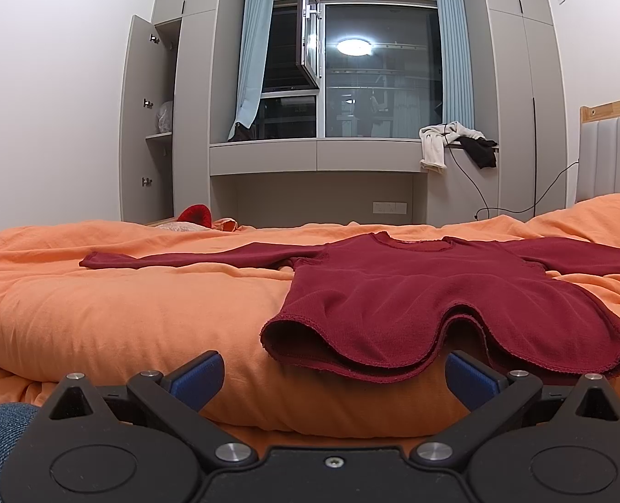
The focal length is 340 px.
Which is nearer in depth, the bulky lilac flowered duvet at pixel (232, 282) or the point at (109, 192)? I can't see the bulky lilac flowered duvet here.
the depth at the point at (530, 12) (feet)? The depth is 5.4 feet.
Depth of the orange bed quilt at pixel (102, 313) from the viewer (feet)? The orange bed quilt at pixel (102, 313) sits about 1.0 feet away.
